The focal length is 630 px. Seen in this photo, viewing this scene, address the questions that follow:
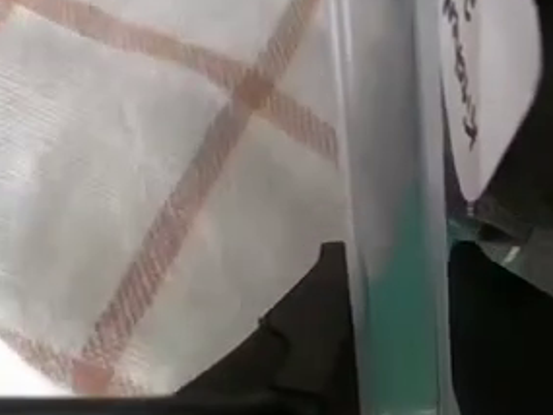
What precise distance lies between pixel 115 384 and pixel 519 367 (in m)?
0.077

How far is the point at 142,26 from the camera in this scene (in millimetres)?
130

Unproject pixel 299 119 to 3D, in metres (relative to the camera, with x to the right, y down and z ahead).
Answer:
(0.005, -0.018, 0.129)

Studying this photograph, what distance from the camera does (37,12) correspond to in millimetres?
131

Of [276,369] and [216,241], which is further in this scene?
[216,241]

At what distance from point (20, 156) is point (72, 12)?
0.032m

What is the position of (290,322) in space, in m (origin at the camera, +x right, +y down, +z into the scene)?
(0.002, 0.013, 0.075)

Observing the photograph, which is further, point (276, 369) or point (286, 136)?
point (286, 136)

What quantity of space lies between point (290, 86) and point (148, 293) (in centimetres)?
4.9

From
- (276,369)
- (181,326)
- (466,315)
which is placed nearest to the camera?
(276,369)

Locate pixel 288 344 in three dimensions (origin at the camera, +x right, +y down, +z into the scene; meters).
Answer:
(0.001, 0.015, 0.070)

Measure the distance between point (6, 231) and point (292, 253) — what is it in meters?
0.053

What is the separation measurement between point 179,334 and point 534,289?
67 mm

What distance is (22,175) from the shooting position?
122mm

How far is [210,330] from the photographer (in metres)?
0.123

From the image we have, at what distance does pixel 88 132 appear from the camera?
12.4 cm

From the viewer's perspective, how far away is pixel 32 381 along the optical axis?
12.3 cm

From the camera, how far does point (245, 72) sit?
128 mm

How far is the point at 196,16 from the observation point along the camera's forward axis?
12.9 cm

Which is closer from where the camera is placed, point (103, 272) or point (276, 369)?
point (276, 369)

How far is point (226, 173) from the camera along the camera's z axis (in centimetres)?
12.5

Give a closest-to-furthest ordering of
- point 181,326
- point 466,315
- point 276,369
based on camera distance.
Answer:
1. point 276,369
2. point 466,315
3. point 181,326
